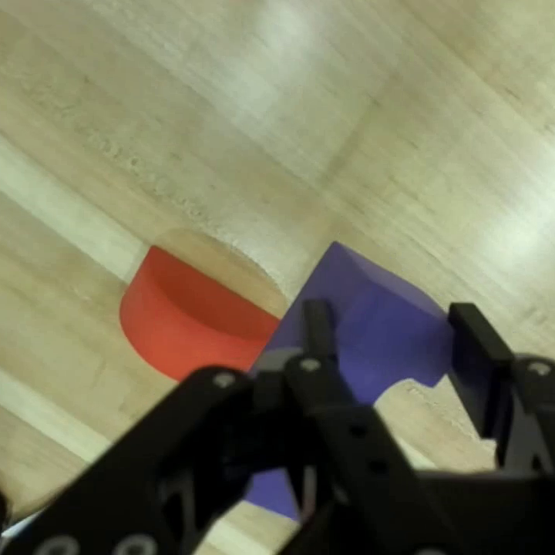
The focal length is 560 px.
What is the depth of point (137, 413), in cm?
34.0
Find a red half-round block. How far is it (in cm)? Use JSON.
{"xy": [182, 320], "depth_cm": 25.6}
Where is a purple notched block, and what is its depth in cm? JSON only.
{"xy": [363, 346], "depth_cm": 16.0}
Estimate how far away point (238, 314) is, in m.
0.28
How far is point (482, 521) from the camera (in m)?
0.08
